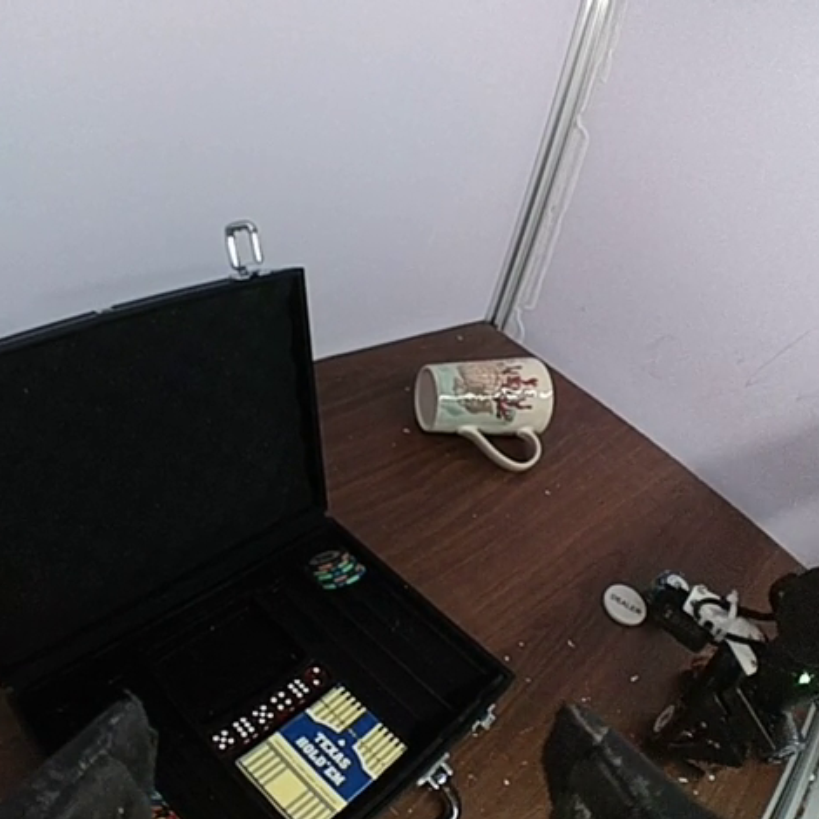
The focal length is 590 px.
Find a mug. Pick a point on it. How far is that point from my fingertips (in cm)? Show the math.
Where the fingertips would meet: pixel (349, 739), depth ~ 9.3 cm
Mug: pixel (474, 399), depth ~ 61.9 cm
Forward = object depth - fingertip depth = 61.9 - 9.3 = 52.6 cm
Right of the fingertips ~ 14.0 cm
Down from the fingertips ~ -9.1 cm
Straight-line distance = sqrt(forward**2 + right**2 + down**2) = sqrt(52.6**2 + 14.0**2 + (-9.1)**2) = 55.2 cm
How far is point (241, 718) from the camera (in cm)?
34.9
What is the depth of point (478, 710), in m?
0.370
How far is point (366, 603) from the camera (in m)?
0.438
